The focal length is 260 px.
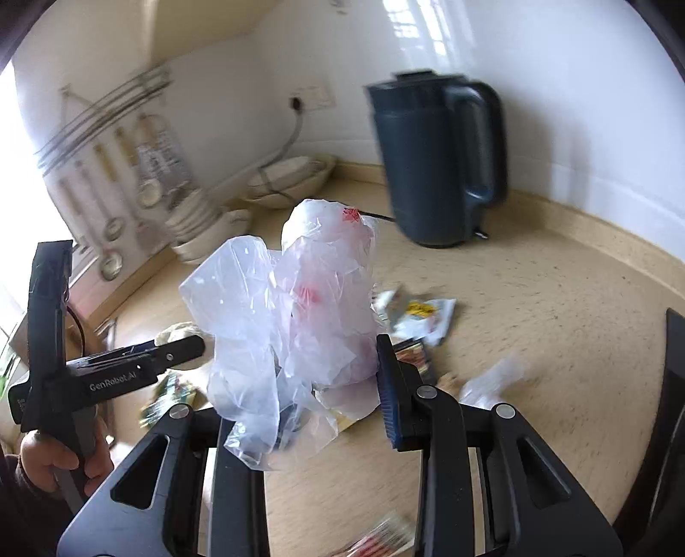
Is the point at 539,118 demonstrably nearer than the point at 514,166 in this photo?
Yes

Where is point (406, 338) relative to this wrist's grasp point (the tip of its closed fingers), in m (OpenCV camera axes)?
(0.069, 0.026, 0.137)

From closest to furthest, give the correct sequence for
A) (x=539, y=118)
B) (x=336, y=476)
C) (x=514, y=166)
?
(x=336, y=476) < (x=539, y=118) < (x=514, y=166)

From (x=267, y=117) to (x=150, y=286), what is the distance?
0.573 metres

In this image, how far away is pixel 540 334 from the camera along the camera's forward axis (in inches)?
8.43

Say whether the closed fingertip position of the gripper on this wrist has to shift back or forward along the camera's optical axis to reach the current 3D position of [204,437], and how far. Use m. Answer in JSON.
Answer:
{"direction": "back", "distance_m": 0.065}

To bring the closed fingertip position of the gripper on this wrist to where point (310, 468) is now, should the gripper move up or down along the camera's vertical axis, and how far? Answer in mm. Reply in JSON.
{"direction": "down", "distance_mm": 133}

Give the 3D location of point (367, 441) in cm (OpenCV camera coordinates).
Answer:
(2.4, 14.3, 19.9)

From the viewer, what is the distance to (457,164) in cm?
26.7

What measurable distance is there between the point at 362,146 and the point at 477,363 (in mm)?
504

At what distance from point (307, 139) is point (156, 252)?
525mm

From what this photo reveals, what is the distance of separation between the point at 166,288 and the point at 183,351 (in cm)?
36.6

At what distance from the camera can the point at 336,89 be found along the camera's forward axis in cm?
47.7

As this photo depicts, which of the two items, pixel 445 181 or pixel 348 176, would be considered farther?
pixel 348 176

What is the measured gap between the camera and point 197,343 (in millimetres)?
238

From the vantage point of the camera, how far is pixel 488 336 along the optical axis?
0.783 ft

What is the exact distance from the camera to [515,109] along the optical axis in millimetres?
255

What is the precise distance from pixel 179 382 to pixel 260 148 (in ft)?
2.147

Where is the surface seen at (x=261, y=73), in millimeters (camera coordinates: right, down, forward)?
(-232, -603, 574)

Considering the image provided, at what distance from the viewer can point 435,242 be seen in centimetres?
34.2

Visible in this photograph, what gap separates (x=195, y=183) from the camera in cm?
60.9

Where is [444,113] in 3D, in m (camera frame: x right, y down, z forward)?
(0.115, -0.181, 0.231)

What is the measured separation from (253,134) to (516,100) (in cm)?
66.5

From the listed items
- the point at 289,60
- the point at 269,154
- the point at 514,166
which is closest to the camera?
the point at 514,166

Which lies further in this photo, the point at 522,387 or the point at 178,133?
the point at 178,133

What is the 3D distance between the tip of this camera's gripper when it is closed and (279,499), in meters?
0.175

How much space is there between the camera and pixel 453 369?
0.227 meters
